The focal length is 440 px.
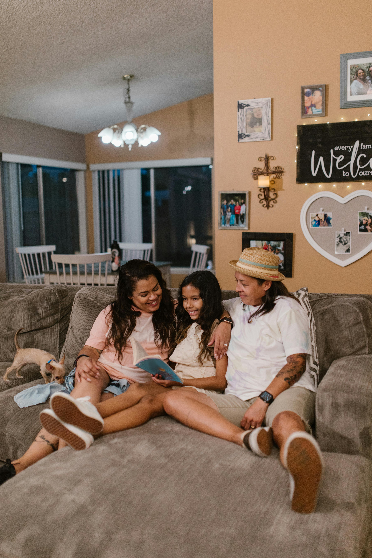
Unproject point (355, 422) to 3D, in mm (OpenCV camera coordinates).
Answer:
(564, 478, 1467)

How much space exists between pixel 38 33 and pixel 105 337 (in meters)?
3.01

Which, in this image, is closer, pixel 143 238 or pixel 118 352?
pixel 118 352

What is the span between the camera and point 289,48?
9.81ft

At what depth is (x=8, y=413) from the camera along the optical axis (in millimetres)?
1903

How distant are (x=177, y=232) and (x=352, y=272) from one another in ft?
12.1

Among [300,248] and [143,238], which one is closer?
[300,248]

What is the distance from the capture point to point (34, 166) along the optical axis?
5.73 m

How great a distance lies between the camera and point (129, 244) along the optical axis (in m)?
5.63

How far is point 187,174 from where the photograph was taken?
6.19 metres

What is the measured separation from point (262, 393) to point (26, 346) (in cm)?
142

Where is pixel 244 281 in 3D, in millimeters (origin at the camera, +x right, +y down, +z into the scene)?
(244, 10, 1834)

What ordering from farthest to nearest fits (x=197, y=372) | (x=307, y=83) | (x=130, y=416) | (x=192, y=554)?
(x=307, y=83) → (x=197, y=372) → (x=130, y=416) → (x=192, y=554)

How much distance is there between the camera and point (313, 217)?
307 cm

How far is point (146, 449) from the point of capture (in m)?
1.45

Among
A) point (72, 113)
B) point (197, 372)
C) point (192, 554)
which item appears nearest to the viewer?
point (192, 554)

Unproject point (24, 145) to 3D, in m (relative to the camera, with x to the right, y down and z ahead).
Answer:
(-1.99, -1.65, 5.45)

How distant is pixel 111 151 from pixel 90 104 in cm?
106

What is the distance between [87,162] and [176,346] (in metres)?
5.22

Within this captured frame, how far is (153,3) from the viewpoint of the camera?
3605mm

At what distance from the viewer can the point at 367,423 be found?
1462mm

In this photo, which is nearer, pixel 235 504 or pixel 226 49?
pixel 235 504

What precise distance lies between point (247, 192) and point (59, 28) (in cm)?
216
